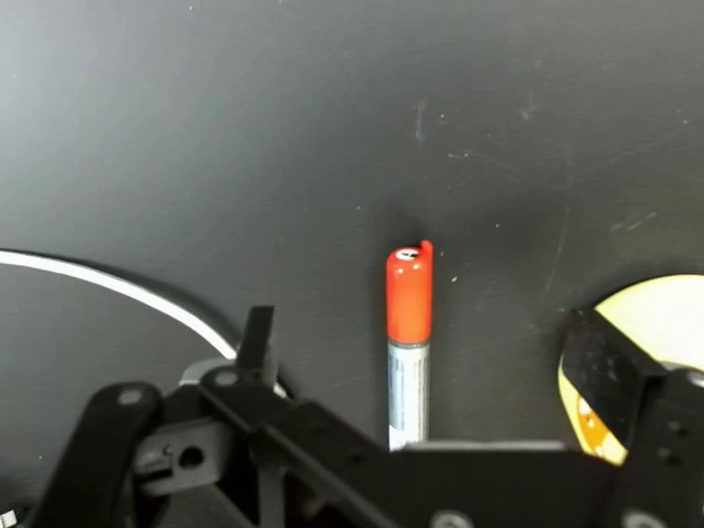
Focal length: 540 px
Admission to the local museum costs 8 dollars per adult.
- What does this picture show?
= It shows a robot gripper over a dark surface with a red-capped marker, a white curved strip and a yellow round object.
- depth of the red marker near <408, 319>
Measure in cm. A rough figure will do. Digits only.
= 22
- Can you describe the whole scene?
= A black gripper reaches in from the bottom over a dark, scuffed surface. A red-capped marker lies near the middle, with a curved white cable-like strip on the left. On the right, a pale yellow round object is partly hidden by the gripper.
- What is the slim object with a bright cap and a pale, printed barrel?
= It is a marker pen.
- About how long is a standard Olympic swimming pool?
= A standard Olympic swimming pool is 50 metres long.
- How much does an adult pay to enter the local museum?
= 8 dollars
